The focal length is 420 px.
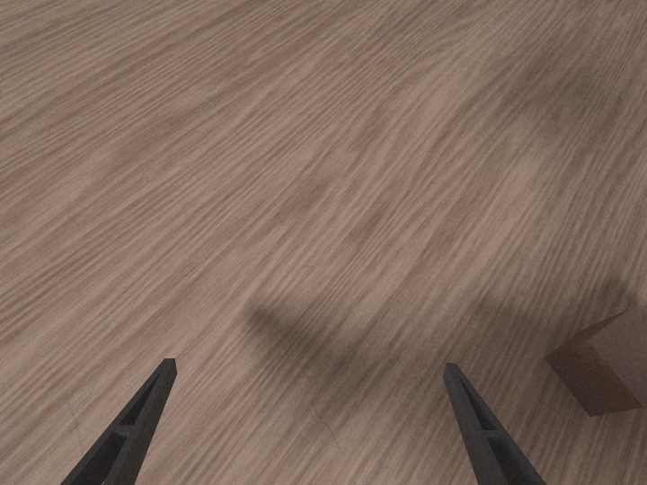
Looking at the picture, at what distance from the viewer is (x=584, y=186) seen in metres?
0.248

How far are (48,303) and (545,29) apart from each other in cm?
37.2

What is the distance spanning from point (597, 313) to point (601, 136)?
5.10 inches

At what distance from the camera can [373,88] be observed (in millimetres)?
263

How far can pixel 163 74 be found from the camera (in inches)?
9.56

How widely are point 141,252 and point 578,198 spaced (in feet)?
0.775

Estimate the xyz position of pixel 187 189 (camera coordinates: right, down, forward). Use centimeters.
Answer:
(-6.7, -2.6, 20.8)

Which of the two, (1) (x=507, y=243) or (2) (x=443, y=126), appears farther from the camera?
(2) (x=443, y=126)

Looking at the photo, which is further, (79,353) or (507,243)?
(507,243)

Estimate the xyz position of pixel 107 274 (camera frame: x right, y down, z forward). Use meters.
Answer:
(-0.093, 0.014, 0.181)

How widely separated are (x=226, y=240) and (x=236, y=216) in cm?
1.4

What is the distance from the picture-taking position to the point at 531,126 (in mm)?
267

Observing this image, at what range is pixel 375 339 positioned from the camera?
185 millimetres

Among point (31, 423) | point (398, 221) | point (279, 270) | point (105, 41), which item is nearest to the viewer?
point (31, 423)

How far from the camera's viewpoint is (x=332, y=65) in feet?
0.878

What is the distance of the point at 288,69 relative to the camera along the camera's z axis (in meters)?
0.260

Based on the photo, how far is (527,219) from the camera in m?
0.230
